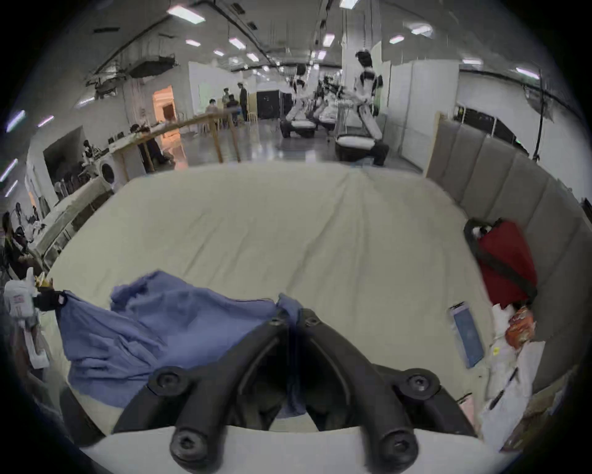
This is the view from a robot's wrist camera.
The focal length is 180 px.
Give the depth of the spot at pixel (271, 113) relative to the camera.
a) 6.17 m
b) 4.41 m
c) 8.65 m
a) 6.17 m
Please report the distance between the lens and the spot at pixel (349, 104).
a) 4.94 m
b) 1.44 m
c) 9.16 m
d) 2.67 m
d) 2.67 m
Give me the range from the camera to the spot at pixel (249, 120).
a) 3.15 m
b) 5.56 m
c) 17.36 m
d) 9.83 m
b) 5.56 m
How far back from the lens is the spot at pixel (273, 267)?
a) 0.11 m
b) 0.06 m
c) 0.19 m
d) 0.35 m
d) 0.35 m
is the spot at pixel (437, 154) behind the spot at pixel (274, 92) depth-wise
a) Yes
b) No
b) No
